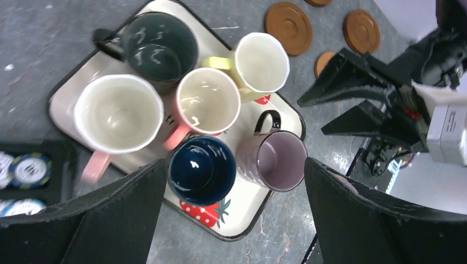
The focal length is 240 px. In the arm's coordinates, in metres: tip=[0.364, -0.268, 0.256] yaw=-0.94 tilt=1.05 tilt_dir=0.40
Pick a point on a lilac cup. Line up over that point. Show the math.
Lilac cup: at (271, 155)
Spot straight below the gripper: (180, 162)
Gap right in the picture ~ 0.156 m
Gap up in the picture ~ 0.011 m
Picture right, in the arm's axes = (cos(yaw), sin(yaw)) = (cos(-0.94), sin(-0.94)) = (0.590, -0.808)
Picture up, in the arm's axes = (-sin(yaw), cos(yaw)) = (0.808, 0.590)
Move = gap right * picture right + gap up * picture up = 0.156 * (0.590, -0.808) + 0.011 * (0.808, 0.590) = (0.101, -0.120) m
New position = tip + move = (0.364, -0.268) + (0.101, -0.120) = (0.465, -0.388) m
Distance to move = sqrt(0.101**2 + (-0.120)**2) = 0.157 m
Lined up before the move (within 0.02 m)? 0.157 >= 0.02, so no
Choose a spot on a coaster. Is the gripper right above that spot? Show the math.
Coaster: at (287, 25)
Spot straight below the gripper: (180, 162)
Gap right in the picture ~ 0.204 m
Gap up in the picture ~ 0.271 m
Picture right, in the arm's axes = (cos(yaw), sin(yaw)) = (cos(-0.94), sin(-0.94)) = (0.590, -0.808)
Picture up, in the arm's axes = (-sin(yaw), cos(yaw)) = (0.808, 0.590)
Move = gap right * picture right + gap up * picture up = 0.204 * (0.590, -0.808) + 0.271 * (0.808, 0.590) = (0.339, -0.005) m
New position = tip + move = (0.364, -0.268) + (0.339, -0.005) = (0.703, -0.273) m
Distance to move = sqrt(0.339**2 + (-0.005)**2) = 0.339 m
Lined up (within 0.02 m)? 0.339 >= 0.02, so no
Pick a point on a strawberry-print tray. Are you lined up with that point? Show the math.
Strawberry-print tray: at (227, 218)
Spot straight below the gripper: (180, 162)
Gap right in the picture ~ 0.080 m
Gap up in the picture ~ -0.094 m
Picture right, in the arm's axes = (cos(yaw), sin(yaw)) = (cos(-0.94), sin(-0.94)) = (0.590, -0.808)
Picture up, in the arm's axes = (-sin(yaw), cos(yaw)) = (0.808, 0.590)
Move = gap right * picture right + gap up * picture up = 0.080 * (0.590, -0.808) + (-0.094) * (0.808, 0.590) = (-0.029, -0.120) m
New position = tip + move = (0.364, -0.268) + (-0.029, -0.120) = (0.335, -0.388) m
Distance to move = sqrt((-0.029)**2 + (-0.120)**2) = 0.123 m
Lined up (within 0.02 m)? 0.123 >= 0.02, so no
